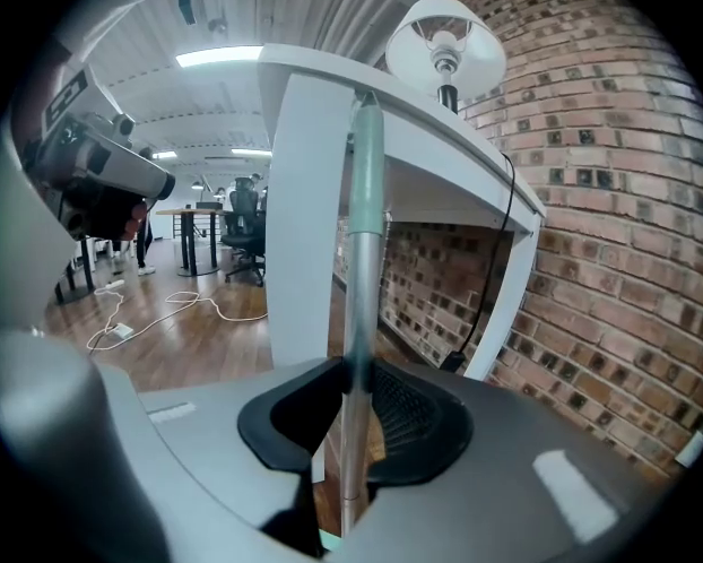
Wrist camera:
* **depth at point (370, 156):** 93 mm
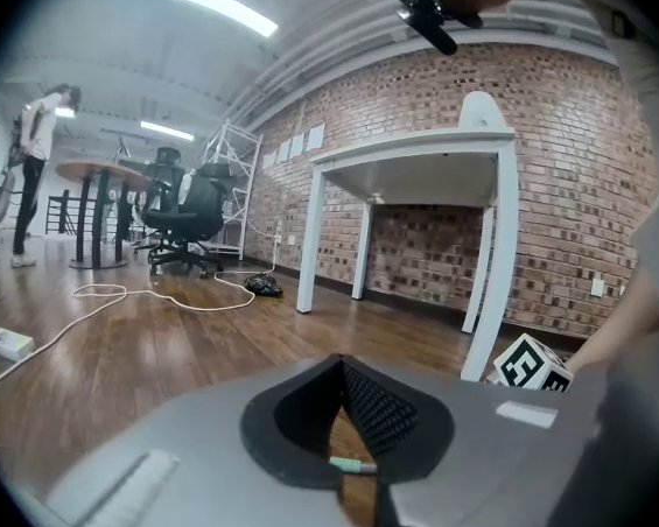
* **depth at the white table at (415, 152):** 497 mm
